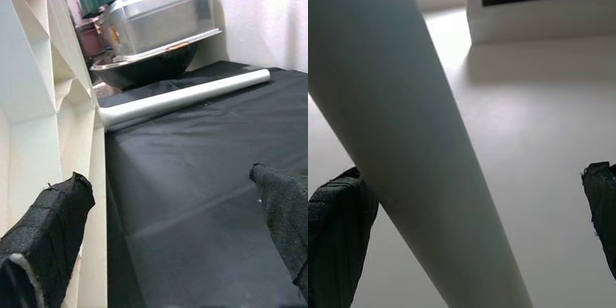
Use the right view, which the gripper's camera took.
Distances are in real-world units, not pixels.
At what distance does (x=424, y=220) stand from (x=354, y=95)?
35mm

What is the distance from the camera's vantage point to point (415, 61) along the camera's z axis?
0.062 metres

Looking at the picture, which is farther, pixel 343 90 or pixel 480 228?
pixel 480 228

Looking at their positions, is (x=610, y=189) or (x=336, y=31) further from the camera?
(x=610, y=189)

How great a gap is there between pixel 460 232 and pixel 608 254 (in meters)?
0.041

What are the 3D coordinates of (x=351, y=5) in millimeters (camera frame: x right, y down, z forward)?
(-19, -26, 54)

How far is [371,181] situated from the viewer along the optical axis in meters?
0.074

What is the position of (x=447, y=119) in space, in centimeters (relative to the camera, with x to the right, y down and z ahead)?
(-0.3, -0.8, 7.1)

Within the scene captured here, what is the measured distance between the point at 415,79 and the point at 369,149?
18mm

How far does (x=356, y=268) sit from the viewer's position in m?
0.082

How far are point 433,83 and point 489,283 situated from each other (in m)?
0.059

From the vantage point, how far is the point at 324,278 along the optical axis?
0.066 meters

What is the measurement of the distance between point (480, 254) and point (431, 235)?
15mm

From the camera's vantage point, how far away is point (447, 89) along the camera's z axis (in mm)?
72

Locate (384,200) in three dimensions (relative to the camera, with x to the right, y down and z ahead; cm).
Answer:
(-1.9, 1.1, 7.8)

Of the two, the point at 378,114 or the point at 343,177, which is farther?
the point at 343,177

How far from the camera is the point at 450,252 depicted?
0.271 feet

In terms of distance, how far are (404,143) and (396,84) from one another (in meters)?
0.012

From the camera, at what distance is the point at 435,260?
0.279 ft

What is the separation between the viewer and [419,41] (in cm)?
6.3

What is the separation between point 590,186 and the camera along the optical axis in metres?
0.093
